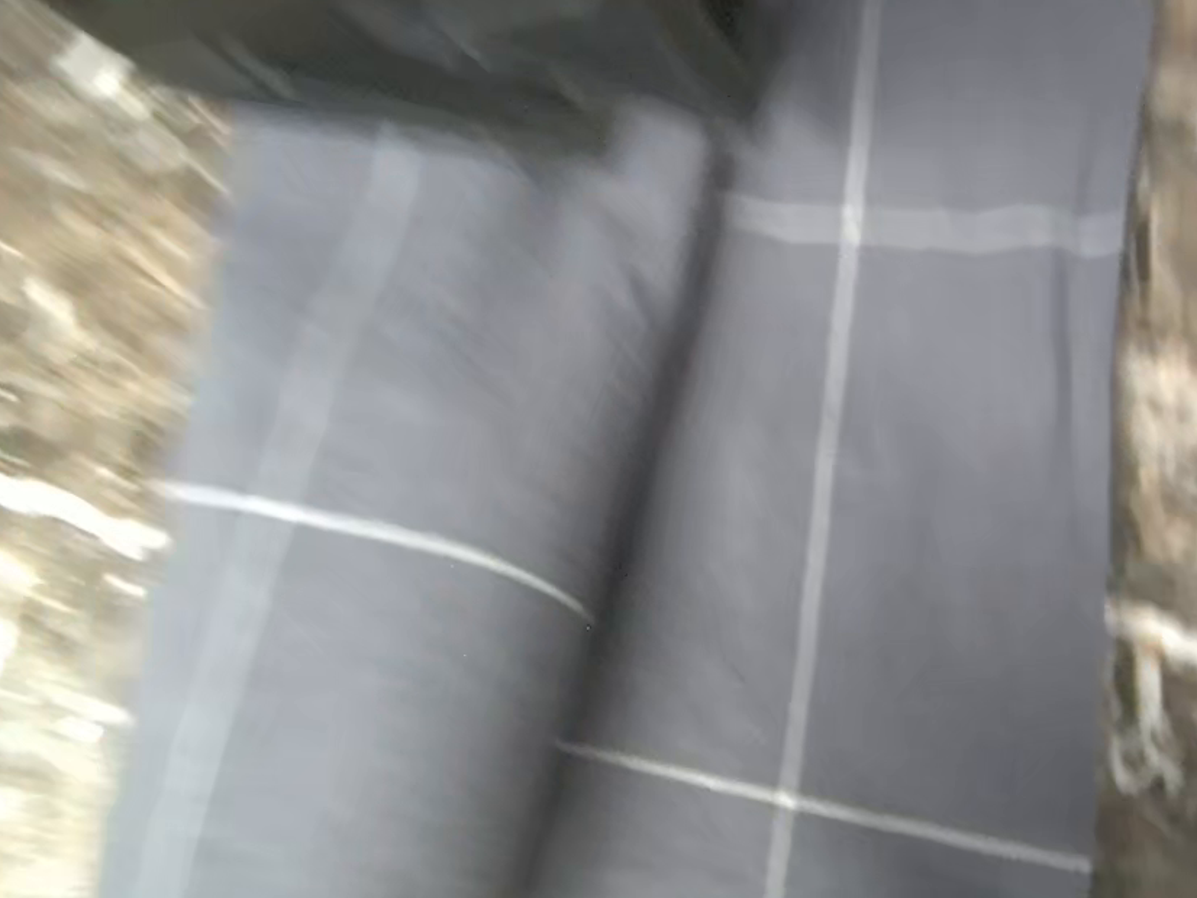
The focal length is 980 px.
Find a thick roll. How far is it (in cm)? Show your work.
Position in the image: (374, 568)
Edges: (171, 530), (590, 608)
Size in pixels = sqrt((590 - 171)^2 + (608 - 530)^2) = 426 px
Physical size: about 6.7 cm
Depth = focal length * physical size / size in pixels = 980 * 6.7 / 426 = 15.4 cm
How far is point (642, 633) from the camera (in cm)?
17.6
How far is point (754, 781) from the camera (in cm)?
16.8
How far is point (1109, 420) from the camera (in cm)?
16.8
